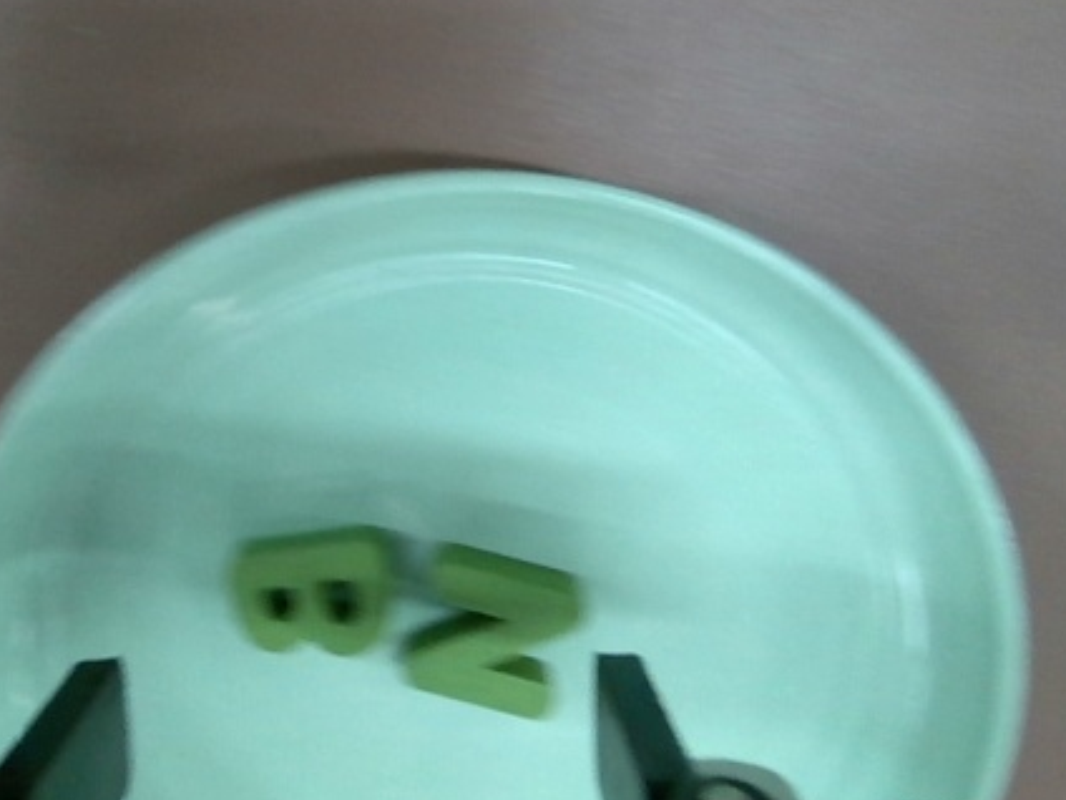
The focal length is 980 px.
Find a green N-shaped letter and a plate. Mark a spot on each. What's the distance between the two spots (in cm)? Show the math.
Green N-shaped letter: pixel (463, 657), depth ≈ 19.0 cm
Plate: pixel (571, 378), depth ≈ 18.3 cm
Offset in the image plane ≈ 5.8 cm
Depth offset = 19.0 - 18.3 = 0.7 cm
Distance = sqrt(offset in the image plane^2 + depth offset^2) = sqrt(5.8^2 + 0.7^2) = 5.8 cm
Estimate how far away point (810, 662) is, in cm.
19.4
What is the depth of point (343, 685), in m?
0.200
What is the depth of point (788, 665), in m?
0.195
